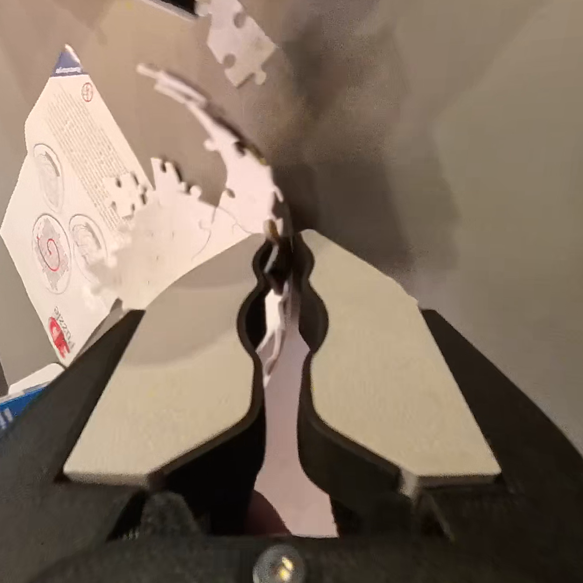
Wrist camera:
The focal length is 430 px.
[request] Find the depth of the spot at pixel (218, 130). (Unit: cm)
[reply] 16.6cm.
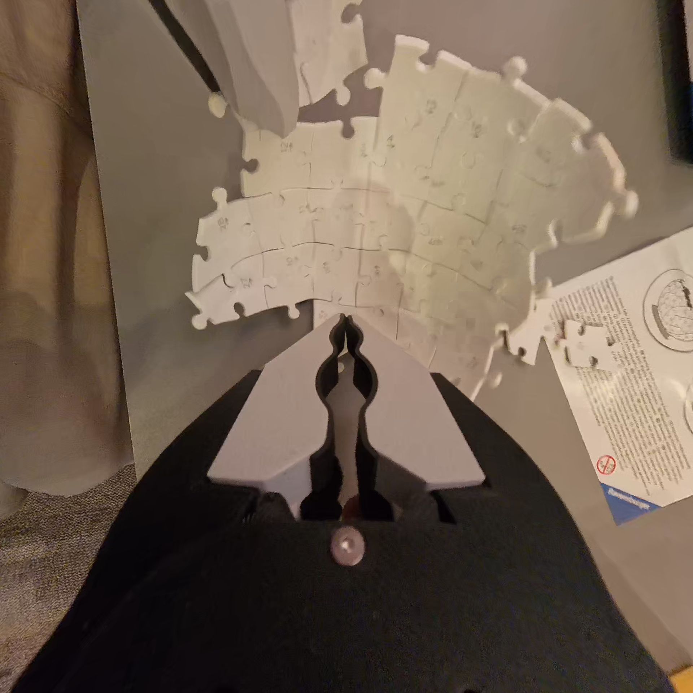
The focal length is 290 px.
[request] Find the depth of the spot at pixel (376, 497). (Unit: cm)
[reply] 15.9cm.
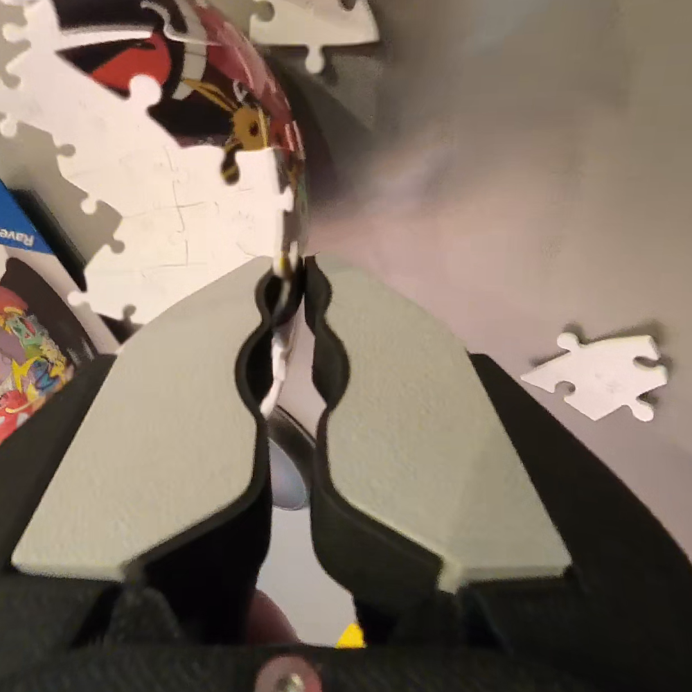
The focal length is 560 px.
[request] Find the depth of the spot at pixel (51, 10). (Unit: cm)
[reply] 9.7cm.
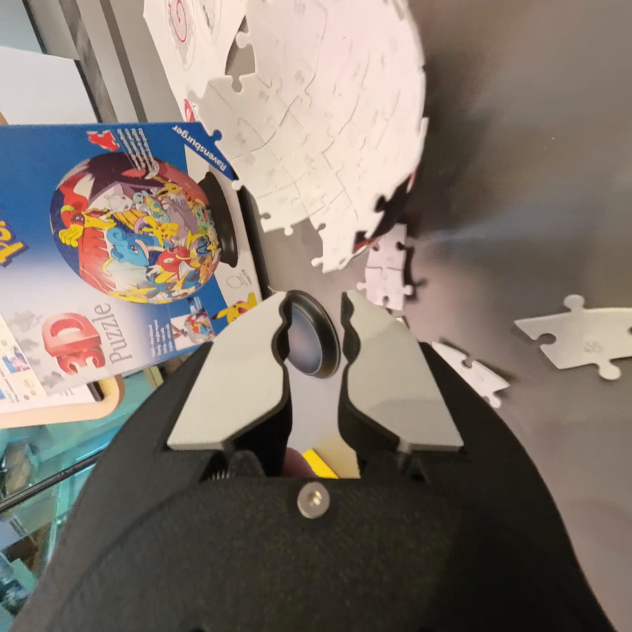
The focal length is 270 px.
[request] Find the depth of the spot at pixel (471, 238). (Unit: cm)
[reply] 12.4cm.
